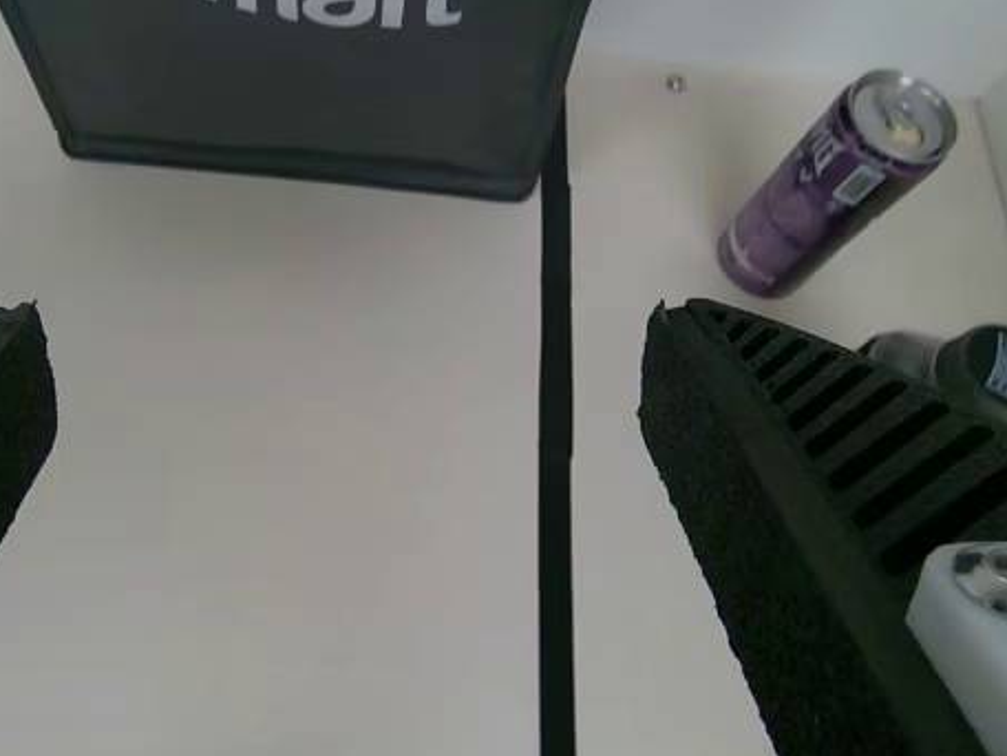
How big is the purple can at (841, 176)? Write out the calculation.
Physical span ~ 15.4 cm
Opposite edges: (735, 283), (931, 88)
Span in the image = sqrt((931 - 735)**2 + (283 - 88)**2) = 276 px
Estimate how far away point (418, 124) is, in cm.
47.9
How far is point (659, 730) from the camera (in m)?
0.42
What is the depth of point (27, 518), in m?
0.43
